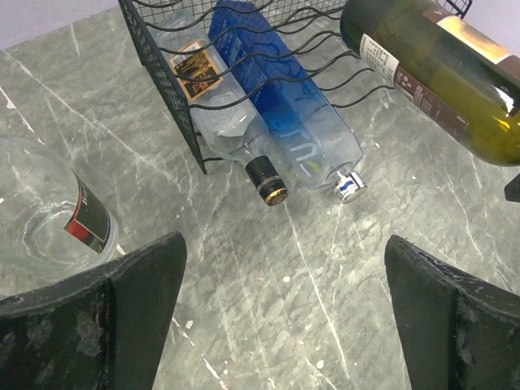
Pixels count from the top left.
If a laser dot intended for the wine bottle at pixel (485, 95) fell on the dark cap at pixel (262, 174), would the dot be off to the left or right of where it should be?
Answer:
Left
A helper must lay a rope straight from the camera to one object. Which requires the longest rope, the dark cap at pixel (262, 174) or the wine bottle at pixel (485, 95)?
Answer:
The dark cap
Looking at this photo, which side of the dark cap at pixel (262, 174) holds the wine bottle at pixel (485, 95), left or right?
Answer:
Right
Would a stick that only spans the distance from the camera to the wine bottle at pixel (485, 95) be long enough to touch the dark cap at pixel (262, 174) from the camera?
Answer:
No
